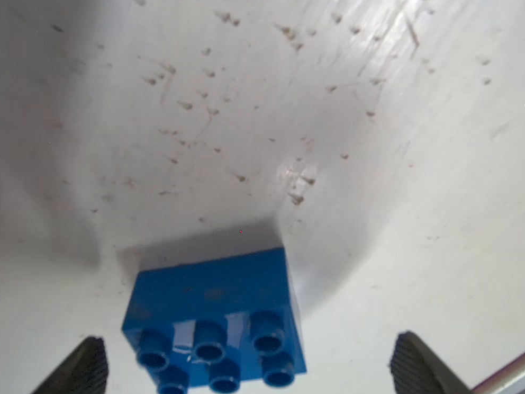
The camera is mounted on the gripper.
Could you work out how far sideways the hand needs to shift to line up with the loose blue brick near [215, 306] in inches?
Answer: 0.3 inches to the left
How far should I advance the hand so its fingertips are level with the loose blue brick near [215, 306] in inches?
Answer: ~0.3 inches
